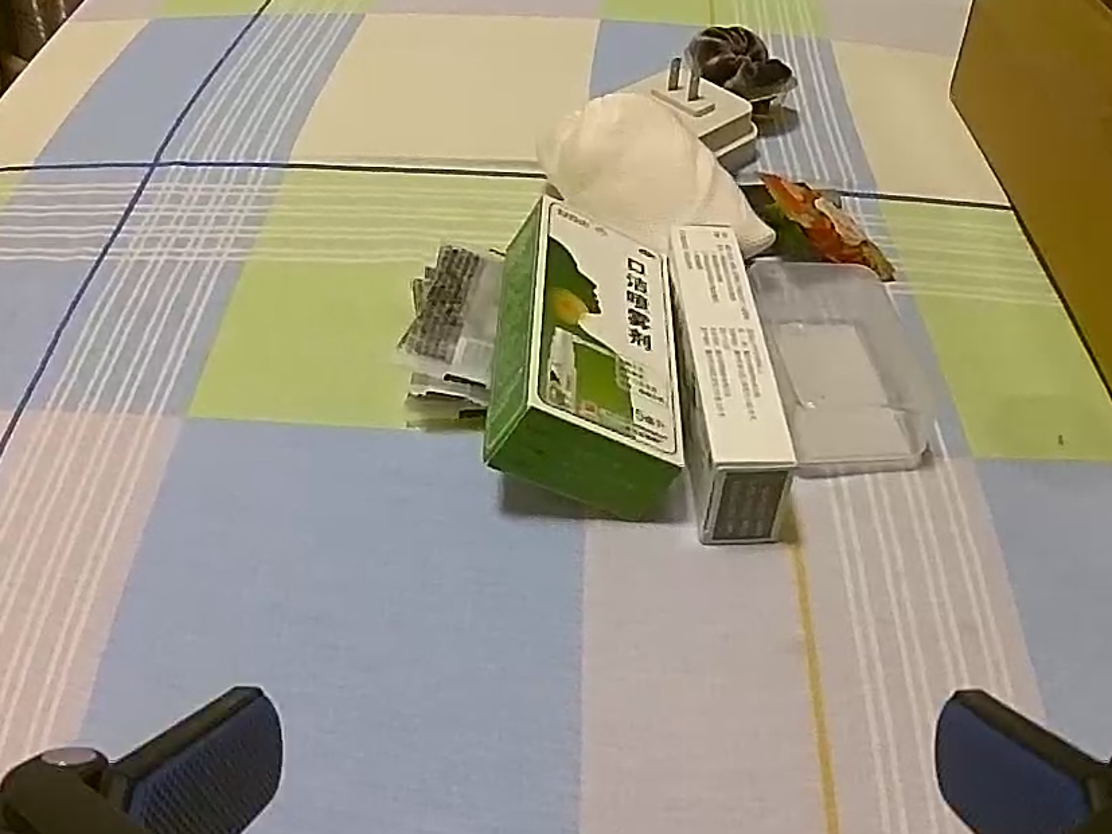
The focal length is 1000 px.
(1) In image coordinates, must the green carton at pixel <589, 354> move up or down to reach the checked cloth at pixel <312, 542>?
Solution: Down.
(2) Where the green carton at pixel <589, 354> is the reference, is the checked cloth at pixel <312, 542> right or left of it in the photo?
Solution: Left.
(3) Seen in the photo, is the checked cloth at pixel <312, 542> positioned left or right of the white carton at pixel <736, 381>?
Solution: Left.
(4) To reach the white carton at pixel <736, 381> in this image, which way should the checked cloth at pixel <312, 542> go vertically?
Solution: Up.
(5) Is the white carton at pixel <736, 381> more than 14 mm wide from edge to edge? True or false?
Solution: True.
